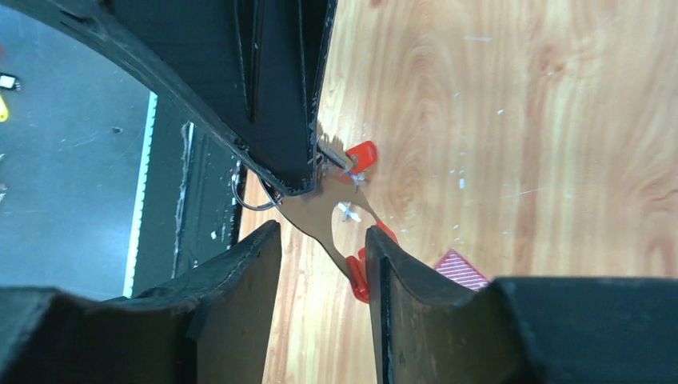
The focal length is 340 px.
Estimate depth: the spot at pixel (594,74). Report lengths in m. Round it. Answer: 0.28 m
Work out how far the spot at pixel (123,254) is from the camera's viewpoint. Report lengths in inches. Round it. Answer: 15 in
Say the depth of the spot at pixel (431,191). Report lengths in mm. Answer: 309 mm
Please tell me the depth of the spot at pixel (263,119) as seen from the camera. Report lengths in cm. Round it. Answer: 11 cm
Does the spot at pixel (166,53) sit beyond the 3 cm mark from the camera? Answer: yes
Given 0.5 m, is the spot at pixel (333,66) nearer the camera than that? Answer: yes
